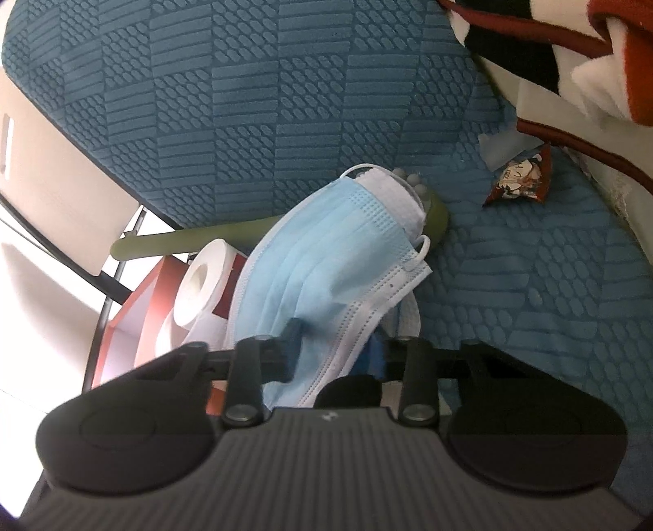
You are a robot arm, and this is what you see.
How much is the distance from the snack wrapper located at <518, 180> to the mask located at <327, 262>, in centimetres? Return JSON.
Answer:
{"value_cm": 14.7}
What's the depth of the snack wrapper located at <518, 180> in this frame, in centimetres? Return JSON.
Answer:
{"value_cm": 17.7}
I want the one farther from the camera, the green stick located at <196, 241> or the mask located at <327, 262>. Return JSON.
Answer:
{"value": "green stick"}
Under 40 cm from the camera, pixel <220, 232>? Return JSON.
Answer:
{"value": true}
